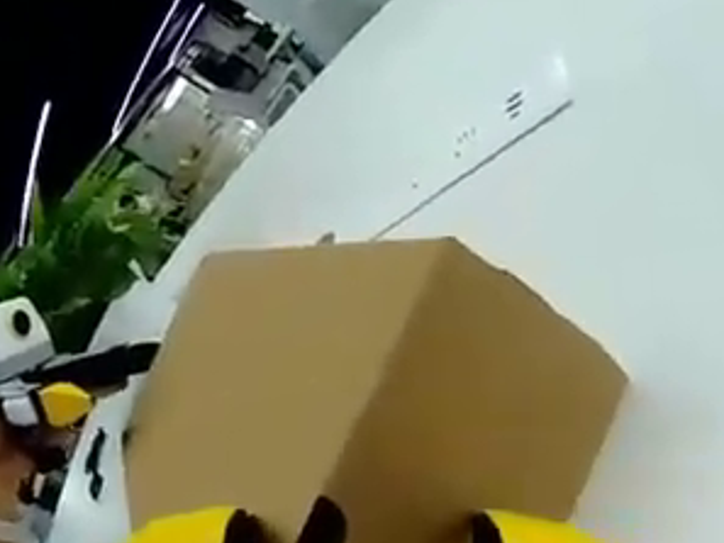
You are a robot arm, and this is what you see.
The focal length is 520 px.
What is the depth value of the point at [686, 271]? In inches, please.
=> 6.1 inches
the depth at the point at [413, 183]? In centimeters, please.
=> 36.6 centimeters
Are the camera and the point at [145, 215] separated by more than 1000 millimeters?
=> no
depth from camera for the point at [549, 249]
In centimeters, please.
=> 22.1 centimeters
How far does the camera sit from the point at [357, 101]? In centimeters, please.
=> 59.3 centimeters
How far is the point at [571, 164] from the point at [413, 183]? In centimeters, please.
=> 14.8 centimeters
